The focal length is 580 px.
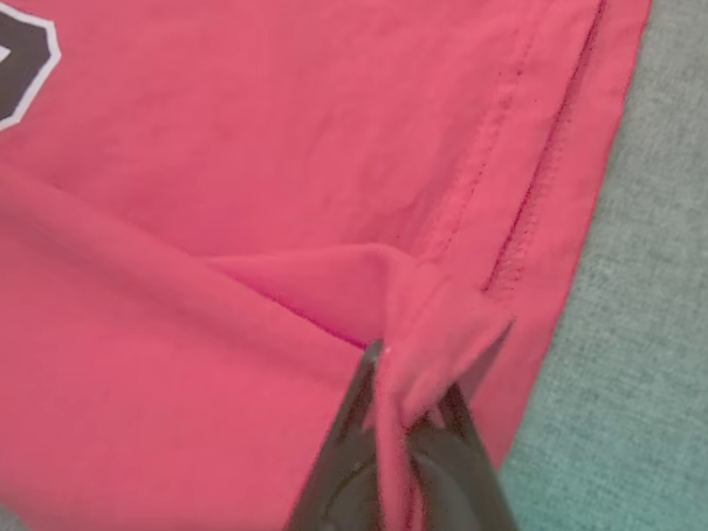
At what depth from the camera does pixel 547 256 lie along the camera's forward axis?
0.425ft

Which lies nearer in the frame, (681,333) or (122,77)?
(681,333)

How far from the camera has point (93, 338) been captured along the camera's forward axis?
0.139m

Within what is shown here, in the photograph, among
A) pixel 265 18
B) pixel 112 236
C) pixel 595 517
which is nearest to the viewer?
pixel 595 517

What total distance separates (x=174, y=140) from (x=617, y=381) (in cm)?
12.1

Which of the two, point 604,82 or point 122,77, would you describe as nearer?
point 604,82

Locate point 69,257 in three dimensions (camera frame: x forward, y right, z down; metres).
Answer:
(0.143, -0.068, -0.002)

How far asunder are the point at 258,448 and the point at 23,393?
0.060 meters

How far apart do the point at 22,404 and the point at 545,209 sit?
130 mm

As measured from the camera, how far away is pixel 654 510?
4.42 inches

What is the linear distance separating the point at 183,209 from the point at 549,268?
8.9cm

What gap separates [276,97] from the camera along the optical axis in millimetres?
150

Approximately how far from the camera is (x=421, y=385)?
0.088m

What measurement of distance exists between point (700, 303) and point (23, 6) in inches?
8.03

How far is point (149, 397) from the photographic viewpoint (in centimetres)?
13.1

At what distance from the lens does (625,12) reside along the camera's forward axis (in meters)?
0.148

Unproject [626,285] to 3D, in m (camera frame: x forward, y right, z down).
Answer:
(0.127, 0.062, 0.005)

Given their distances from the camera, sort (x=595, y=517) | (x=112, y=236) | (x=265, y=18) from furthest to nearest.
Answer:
(x=265, y=18) → (x=112, y=236) → (x=595, y=517)

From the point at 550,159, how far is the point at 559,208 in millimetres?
13

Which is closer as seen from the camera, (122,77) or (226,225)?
(226,225)

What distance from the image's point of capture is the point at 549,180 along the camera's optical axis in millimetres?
135

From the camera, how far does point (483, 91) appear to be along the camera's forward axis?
144mm

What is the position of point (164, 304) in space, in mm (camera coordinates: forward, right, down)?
(135, -43, 9)
